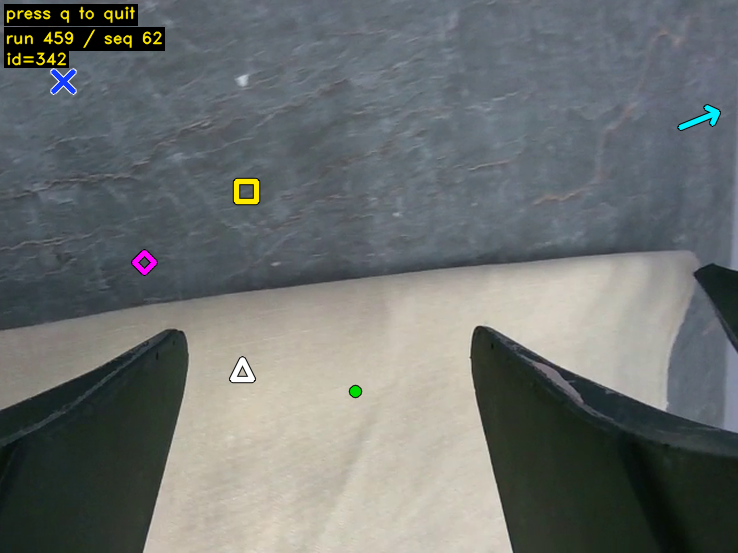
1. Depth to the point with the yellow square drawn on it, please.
19.6 centimetres
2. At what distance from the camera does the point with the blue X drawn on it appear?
15.3 centimetres
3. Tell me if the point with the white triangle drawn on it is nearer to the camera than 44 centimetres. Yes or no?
Yes
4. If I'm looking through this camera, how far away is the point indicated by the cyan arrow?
49.1 centimetres
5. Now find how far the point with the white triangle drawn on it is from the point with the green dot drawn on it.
6.2 centimetres
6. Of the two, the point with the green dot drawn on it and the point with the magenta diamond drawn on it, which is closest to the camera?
The point with the magenta diamond drawn on it
